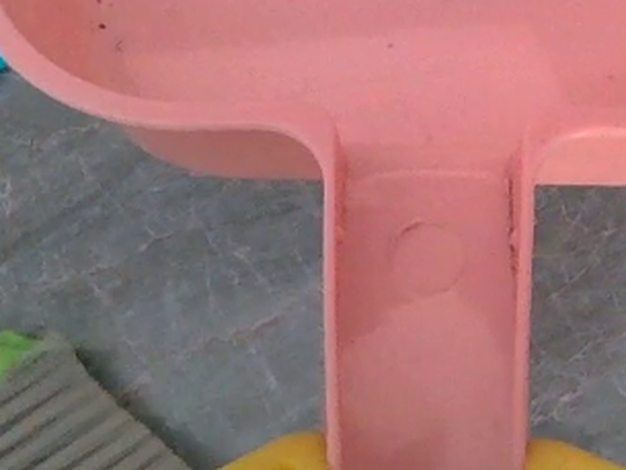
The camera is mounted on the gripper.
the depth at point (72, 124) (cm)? About 39.2 centimeters
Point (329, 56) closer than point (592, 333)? Yes
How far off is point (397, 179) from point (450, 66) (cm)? About 4.3 centimeters
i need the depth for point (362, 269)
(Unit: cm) About 9.6 centimeters
